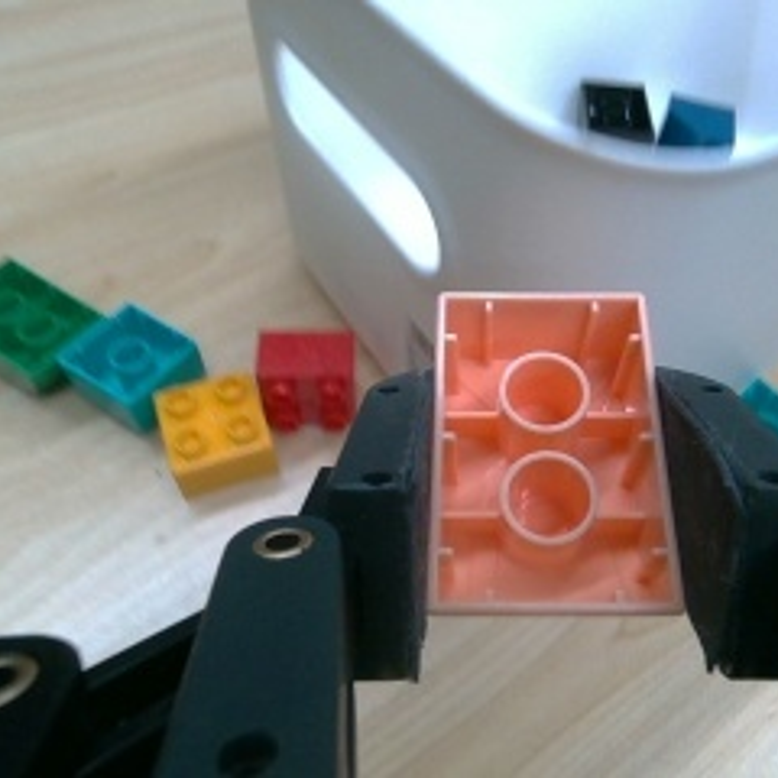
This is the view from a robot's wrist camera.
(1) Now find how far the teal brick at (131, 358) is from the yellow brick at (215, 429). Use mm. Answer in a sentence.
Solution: The vector from the yellow brick at (215, 429) to the teal brick at (131, 358) has a length of 44 mm.
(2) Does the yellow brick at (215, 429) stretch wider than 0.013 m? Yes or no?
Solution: yes
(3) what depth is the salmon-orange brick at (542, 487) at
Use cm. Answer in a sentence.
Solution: Seen from the camera, the salmon-orange brick at (542, 487) lies at a depth of 9.5 cm.
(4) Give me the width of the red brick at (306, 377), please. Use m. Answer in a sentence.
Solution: The span of the red brick at (306, 377) from edge to edge is 0.030 m.
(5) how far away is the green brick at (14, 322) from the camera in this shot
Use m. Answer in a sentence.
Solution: Looking through the camera, the green brick at (14, 322) is about 0.237 m away.
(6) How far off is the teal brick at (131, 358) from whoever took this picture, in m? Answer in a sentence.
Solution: The teal brick at (131, 358) is at a depth of 0.240 m.
